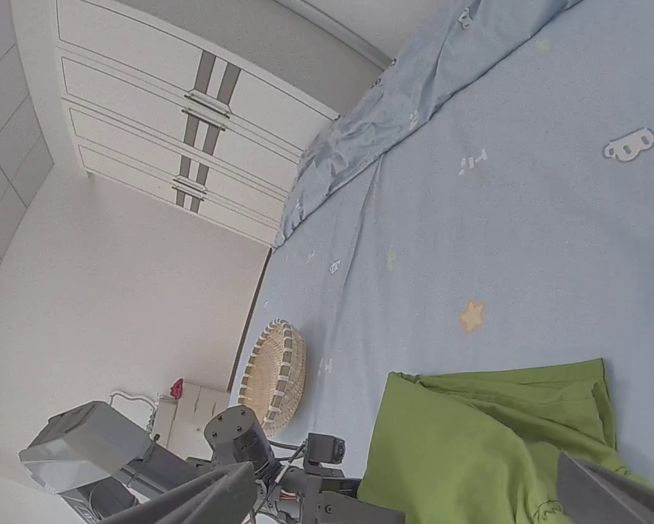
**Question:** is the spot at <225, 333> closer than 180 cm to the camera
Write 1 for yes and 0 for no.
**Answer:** 0

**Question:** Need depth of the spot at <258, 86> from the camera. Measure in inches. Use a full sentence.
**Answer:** In this image, the depth of the spot at <258, 86> is roughly 54.3 in.

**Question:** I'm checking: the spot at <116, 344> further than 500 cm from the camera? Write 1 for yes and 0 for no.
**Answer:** 0

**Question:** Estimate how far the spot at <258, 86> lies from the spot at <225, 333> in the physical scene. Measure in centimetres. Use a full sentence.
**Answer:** The spot at <258, 86> lies at a distance from the spot at <225, 333> of about 248.2 cm.

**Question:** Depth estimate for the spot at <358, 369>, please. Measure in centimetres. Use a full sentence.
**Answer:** The camera sees the spot at <358, 369> at a depth of 48.4 cm.

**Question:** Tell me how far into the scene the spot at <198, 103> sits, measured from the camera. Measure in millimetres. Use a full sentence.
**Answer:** The range from the camera to the spot at <198, 103> is 1540 mm.

